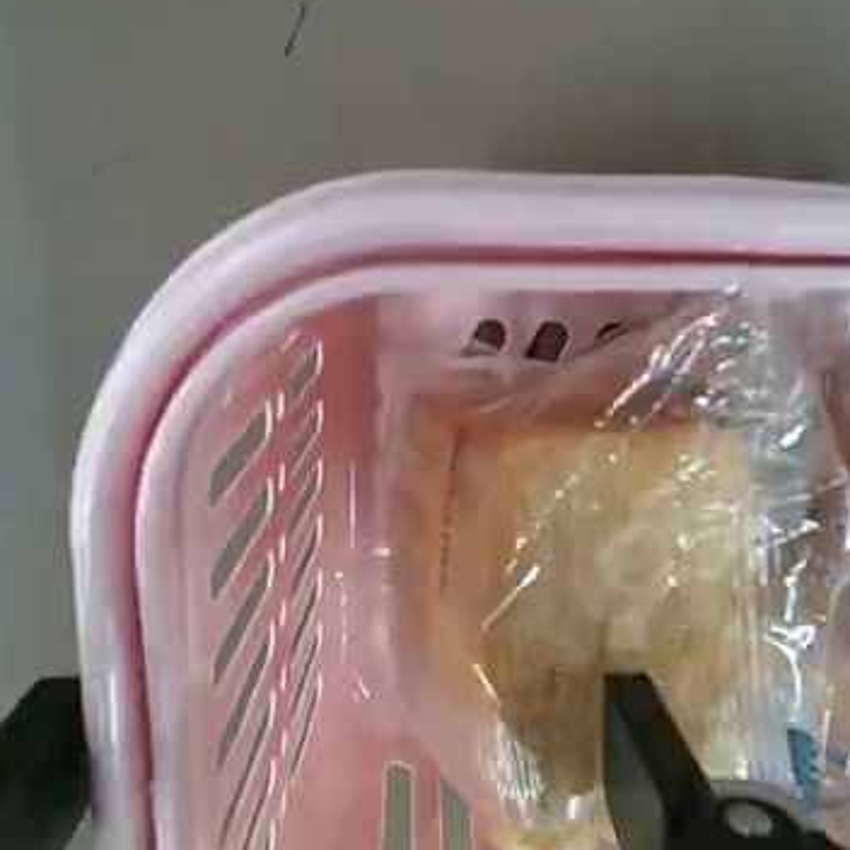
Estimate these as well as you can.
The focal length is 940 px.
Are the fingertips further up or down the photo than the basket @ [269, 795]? Up.
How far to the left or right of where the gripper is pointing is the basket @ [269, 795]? Left 0.023 m.
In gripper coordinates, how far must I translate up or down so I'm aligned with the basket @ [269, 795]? Down 0.054 m.
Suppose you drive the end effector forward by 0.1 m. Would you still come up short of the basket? No.
